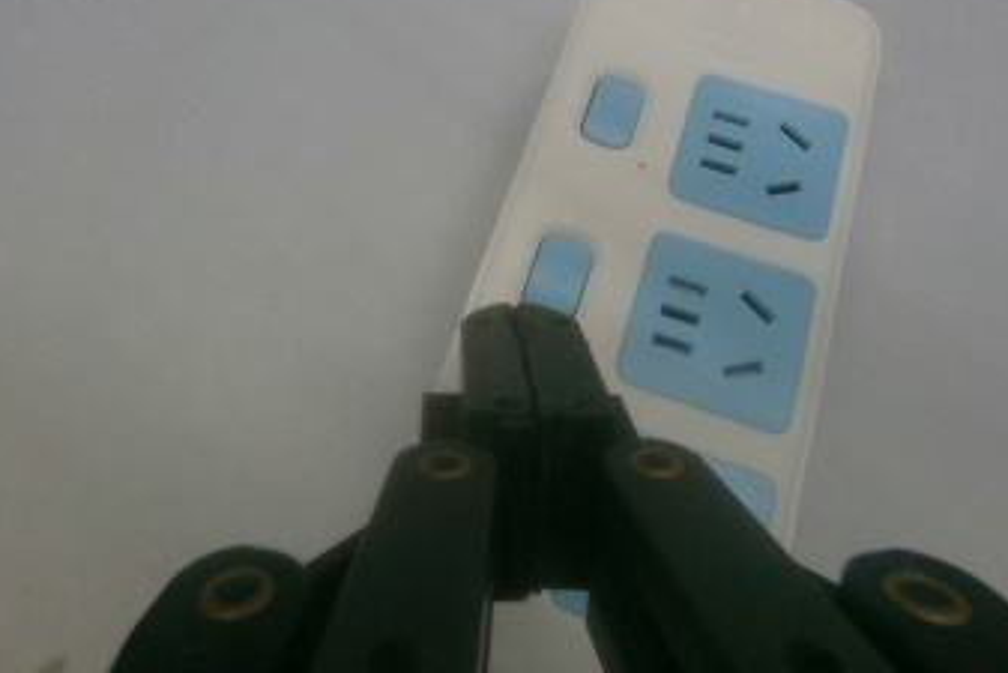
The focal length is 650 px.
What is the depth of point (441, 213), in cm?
16.9
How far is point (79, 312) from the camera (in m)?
0.160
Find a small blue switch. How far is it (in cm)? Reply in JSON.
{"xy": [617, 97], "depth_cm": 14.6}
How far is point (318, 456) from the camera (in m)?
0.150
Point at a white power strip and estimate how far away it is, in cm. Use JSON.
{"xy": [671, 231], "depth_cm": 13.5}
